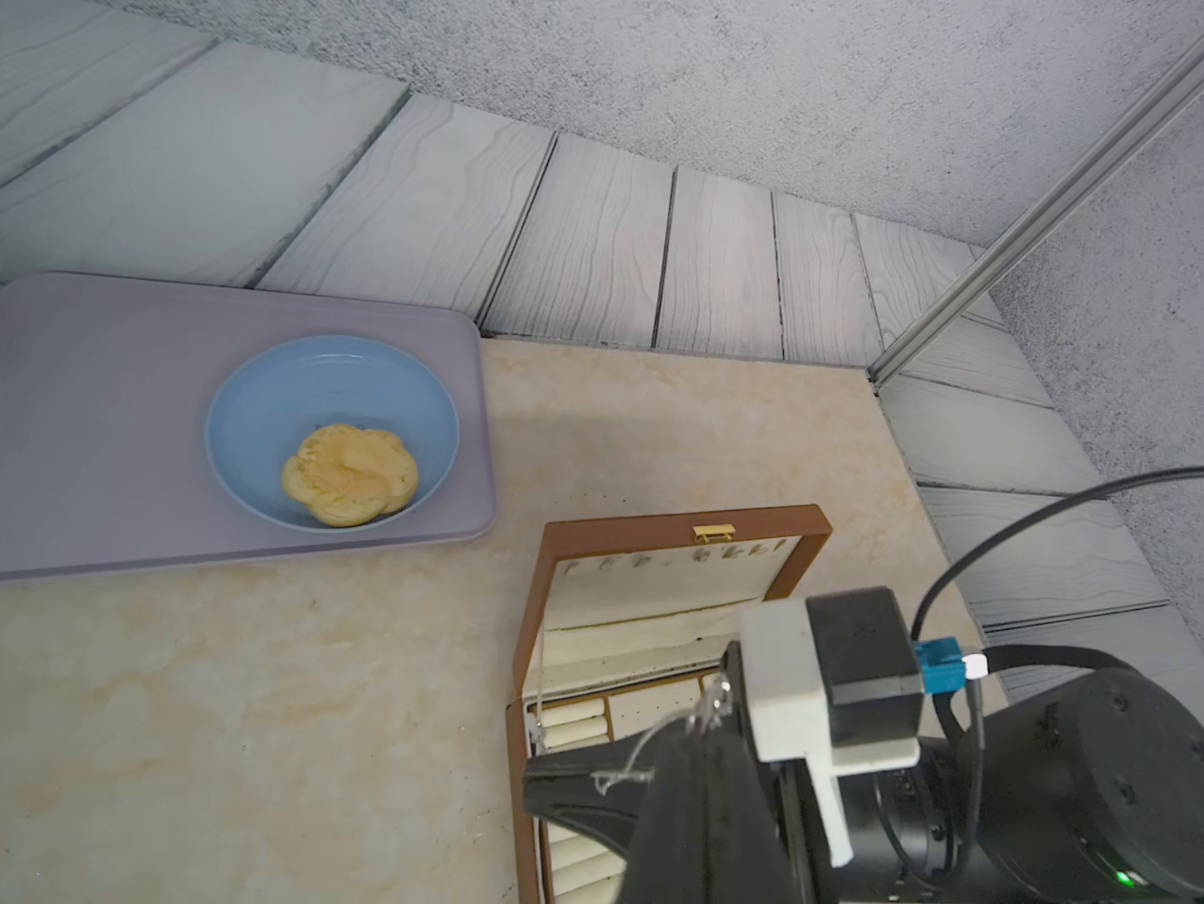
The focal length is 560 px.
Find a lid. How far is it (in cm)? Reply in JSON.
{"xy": [642, 590], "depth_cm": 44.1}
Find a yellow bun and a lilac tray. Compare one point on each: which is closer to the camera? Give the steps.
Yellow bun: pixel (348, 476), depth ~ 48.2 cm
Lilac tray: pixel (77, 483), depth ~ 42.9 cm
Compare the depths: 42.9 < 48.2
Closer to the camera: lilac tray
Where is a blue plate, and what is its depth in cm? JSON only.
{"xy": [315, 382], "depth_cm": 53.7}
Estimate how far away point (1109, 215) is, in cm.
71.2
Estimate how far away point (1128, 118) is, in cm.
65.4
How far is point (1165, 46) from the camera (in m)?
0.60
